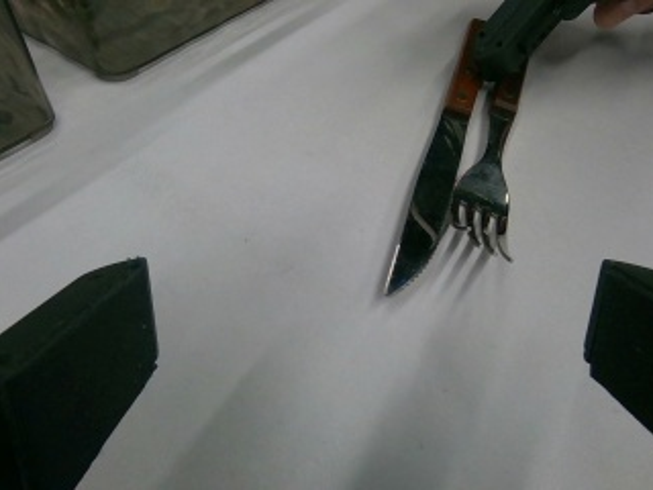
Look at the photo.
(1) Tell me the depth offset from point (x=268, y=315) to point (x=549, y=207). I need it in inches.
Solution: 1.8
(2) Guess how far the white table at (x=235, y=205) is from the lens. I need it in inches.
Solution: 6.5
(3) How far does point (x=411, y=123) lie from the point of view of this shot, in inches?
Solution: 8.2
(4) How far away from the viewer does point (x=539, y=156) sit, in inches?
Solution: 8.1
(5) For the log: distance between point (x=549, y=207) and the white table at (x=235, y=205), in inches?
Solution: 5.1
